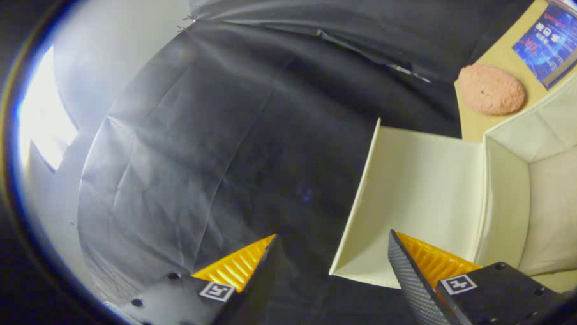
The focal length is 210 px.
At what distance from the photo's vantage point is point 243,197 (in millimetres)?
567

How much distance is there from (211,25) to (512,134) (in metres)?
1.198

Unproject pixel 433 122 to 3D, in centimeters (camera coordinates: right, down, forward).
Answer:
(50.1, -16.3, 59.3)

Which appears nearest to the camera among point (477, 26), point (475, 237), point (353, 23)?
point (475, 237)

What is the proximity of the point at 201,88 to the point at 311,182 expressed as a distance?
0.548 m

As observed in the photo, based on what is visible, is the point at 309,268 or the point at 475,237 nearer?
the point at 475,237

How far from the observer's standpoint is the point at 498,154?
0.578 feet

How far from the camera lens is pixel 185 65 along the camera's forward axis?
0.723m

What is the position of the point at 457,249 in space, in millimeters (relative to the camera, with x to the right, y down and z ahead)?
(184, 121, 161)

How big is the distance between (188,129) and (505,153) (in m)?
0.803

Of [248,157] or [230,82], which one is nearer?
[248,157]

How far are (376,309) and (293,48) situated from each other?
41.61 inches

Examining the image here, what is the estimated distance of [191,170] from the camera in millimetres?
603

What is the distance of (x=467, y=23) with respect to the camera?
329mm

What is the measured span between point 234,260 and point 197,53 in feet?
3.111

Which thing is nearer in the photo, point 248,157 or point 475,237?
point 475,237

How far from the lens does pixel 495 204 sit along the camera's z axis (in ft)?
0.511

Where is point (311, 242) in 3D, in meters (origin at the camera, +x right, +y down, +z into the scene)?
(0.052, 0.241, 0.514)

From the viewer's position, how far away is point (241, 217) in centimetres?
55.1

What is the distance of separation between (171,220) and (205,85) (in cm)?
53.2

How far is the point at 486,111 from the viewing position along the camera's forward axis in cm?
30.2

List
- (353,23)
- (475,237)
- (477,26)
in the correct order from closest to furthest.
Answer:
(475,237)
(477,26)
(353,23)

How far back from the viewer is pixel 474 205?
6.94 inches
